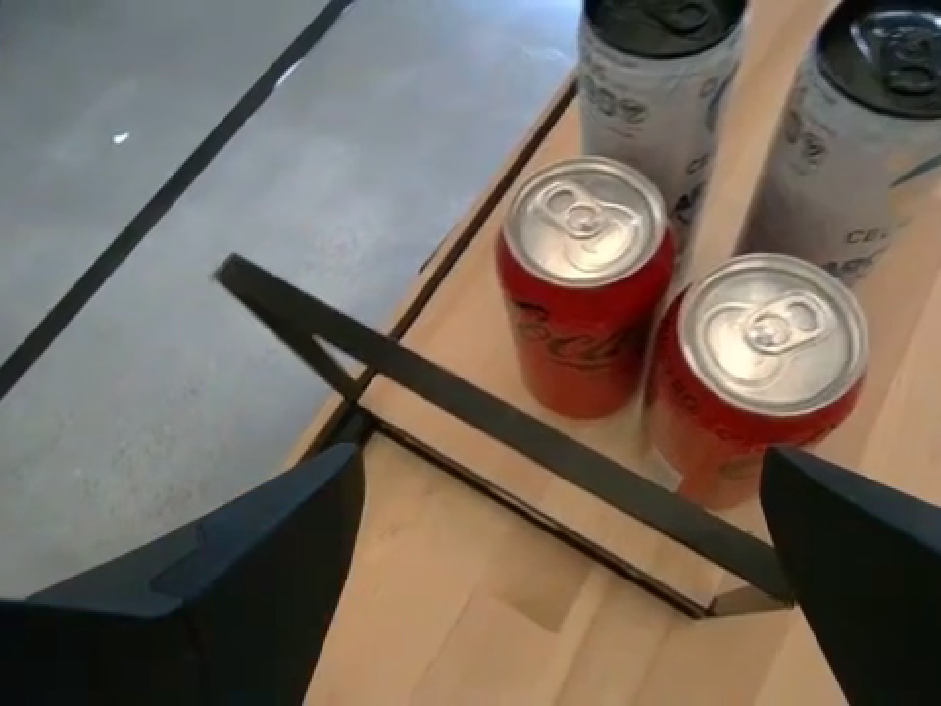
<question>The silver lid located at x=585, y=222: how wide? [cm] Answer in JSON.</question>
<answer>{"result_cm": 5.4}</answer>
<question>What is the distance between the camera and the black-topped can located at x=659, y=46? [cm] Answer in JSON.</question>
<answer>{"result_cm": 20.4}</answer>
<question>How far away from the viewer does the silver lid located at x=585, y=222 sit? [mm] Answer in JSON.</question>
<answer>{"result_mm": 218}</answer>
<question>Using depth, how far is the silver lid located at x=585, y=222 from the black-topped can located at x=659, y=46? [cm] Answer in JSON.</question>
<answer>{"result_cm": 6.0}</answer>
